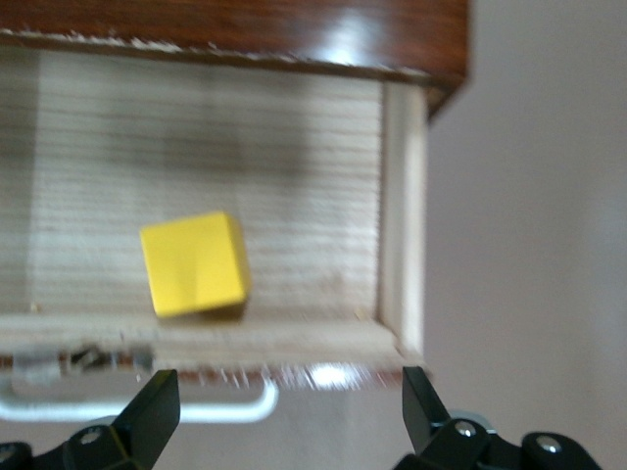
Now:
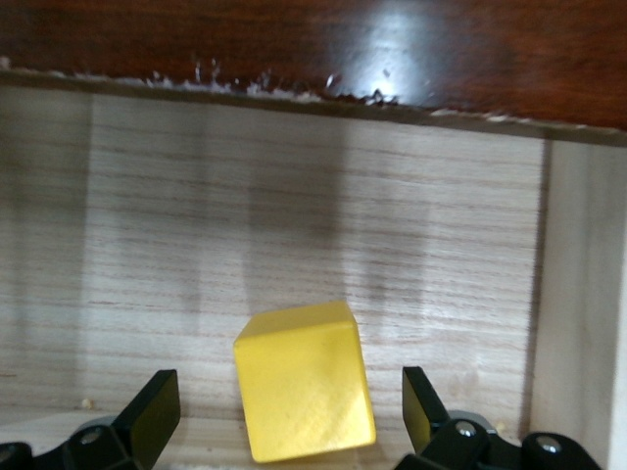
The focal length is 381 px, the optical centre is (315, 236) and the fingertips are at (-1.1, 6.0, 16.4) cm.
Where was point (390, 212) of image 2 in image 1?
[270, 154]
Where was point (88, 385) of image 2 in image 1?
[35, 294]
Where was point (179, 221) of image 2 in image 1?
[109, 164]
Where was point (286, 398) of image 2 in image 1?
[178, 267]
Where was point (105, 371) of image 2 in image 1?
[49, 282]
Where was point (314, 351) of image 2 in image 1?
[198, 234]
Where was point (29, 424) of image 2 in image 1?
out of view
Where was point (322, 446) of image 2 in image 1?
[203, 299]
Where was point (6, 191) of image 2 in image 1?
out of view
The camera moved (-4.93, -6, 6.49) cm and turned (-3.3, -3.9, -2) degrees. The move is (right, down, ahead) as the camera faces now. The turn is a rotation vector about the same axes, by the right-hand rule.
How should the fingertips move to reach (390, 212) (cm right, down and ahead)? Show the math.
In image 1: (270, 154)
Lens distortion: small
Corrected for the turn = (270, 154) rotated by (3.3, 3.9, 2) degrees = (299, 130)
Disparity in x = 299 - 390 = -91 px
Pixels from centre = 299 - 315 = -16 px
Depth = (focal length × move right - pixels from centre × move ahead) / disparity = (381 × (-4.93) - (-16) × 6.49) / (-91) = (-1878.33 - (-103.84)) / (-91) = -1774.49 / (-91) = 19.5 cm
Right of the camera = (x - centre x) × depth / focal length = (390 - 315) × 19.5 / 381 = 3.8 cm
Down from the camera = (y - centre y) × depth / focal length = (212 - 236) × 19.5 / 381 = -1.2 cm
From the fingertips = (right, down, depth) - fingertips = (3.8, -1.2, 19.5) - (-1.1, 6.0, 16.4) = (4.9, -7.2, 3.1) cm
Between the fingers? no
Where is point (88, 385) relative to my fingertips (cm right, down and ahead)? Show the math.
In image 1: (35, 294)
Lens distortion: small
Corrected for the turn = (35, 294) rotated by (3.3, 3.9, 2) degrees = (73, 261)
Disparity in y = 261 - 385 = -124 px
Pixels from centre = 261 - 236 = 25 px
Depth = (focal length × move down - pixels from centre × move ahead) / disparity = (381 × (-6) - 25 × 6.49) / (-124) = (-2286 - 162.25) / (-124) = -2448.25 / (-124) = 19.7 cm
Right of the camera ≈ -11.9 cm
Down from the camera ≈ 7.9 cm
From the fingertips = (right, down, depth) - fingertips = (-11.9, 7.9, 19.7) - (-1.1, 6.0, 16.4) = (-10.8, 1.9, 3.3) cm
Between the fingers? no
